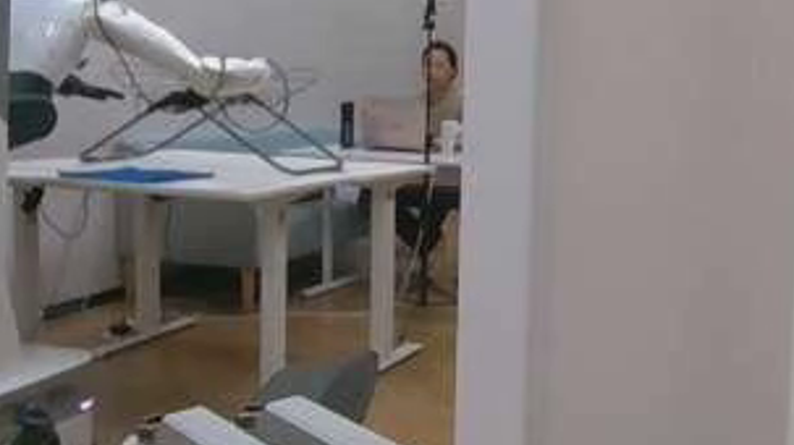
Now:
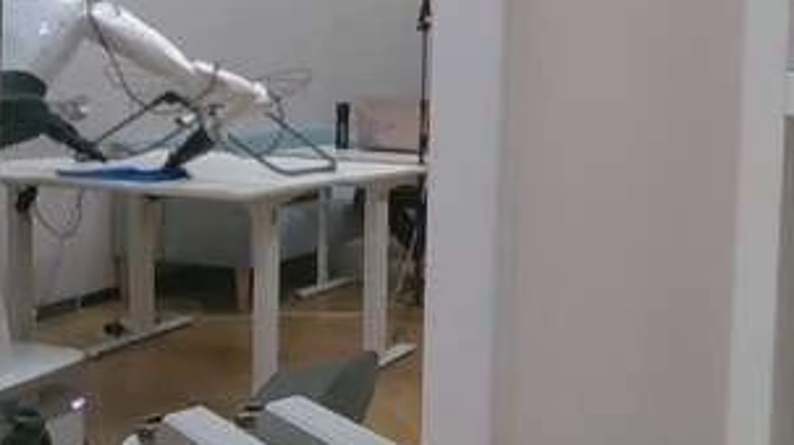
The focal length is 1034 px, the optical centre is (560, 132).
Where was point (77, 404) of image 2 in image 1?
[86, 405]
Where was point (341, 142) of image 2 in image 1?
[346, 142]
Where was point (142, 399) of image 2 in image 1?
[147, 399]
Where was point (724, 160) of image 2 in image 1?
[762, 162]
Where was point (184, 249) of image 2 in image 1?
[190, 250]
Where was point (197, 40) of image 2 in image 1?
[204, 39]
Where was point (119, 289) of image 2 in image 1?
[125, 289]
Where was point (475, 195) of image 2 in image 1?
[509, 197]
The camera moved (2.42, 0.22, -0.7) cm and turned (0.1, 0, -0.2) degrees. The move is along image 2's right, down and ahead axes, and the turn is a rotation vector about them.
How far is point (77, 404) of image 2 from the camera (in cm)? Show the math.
Match in image 1: (86, 405)
Lens distortion: small
Corrected for the turn = (86, 405) rotated by (-0.1, 0, 0.2) degrees = (85, 405)
Disparity in x = 85 - 77 = 8 px, too small to triangulate
Depth by eye ≈ 268.9 cm
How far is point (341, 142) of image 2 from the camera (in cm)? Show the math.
Match in image 1: (346, 142)
Lens distortion: small
Corrected for the turn = (346, 142) rotated by (-0.1, 0, 0.2) degrees = (346, 143)
Disparity in x = 346 - 341 = 5 px, too small to triangulate
Depth by eye ≈ 462.2 cm
